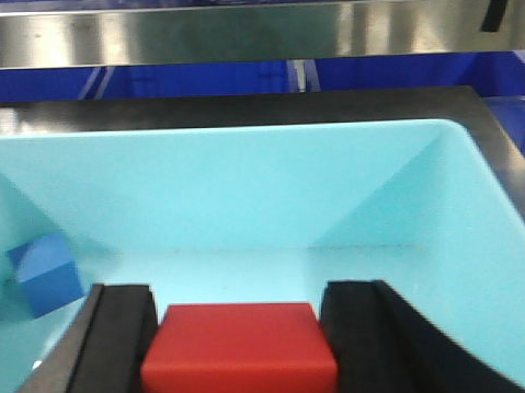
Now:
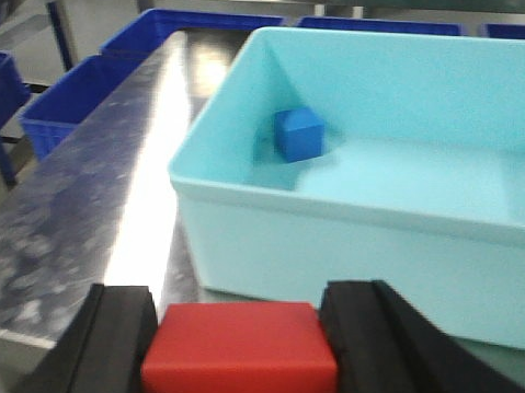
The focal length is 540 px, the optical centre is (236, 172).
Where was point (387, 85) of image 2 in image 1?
[155, 191]
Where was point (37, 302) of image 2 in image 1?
out of view
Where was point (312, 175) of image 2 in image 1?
hidden
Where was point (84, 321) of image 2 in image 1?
on the gripper
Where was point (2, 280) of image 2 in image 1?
out of view
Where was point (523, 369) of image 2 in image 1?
out of view
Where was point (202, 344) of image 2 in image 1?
on the gripper
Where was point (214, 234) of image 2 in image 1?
out of view
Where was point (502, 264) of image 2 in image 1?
out of view
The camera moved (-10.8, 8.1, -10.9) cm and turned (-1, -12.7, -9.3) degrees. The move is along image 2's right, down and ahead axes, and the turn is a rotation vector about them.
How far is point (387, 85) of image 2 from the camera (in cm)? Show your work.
Match in image 1: (155, 191)
Lens distortion: small
Corrected for the turn = (155, 191) rotated by (1, 12.7, 9.3) degrees = (274, 178)
Parallax in x = 274 − 387 = -113 px
Pixels from centre = 274 − 236 = 38 px
Depth = (focal length × move right − pixels from centre × move ahead) ÷ parallax = (540 × (-10.8) − 38 × (-10.9)) ÷ (-113) = (-5832 − (-414.2)) ÷ (-113) = -5417.8 ÷ (-113) = 47.9 cm
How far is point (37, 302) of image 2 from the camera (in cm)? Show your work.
Match in image 1: out of view, so can't triangulate
Estimated depth ≈ 37.5 cm
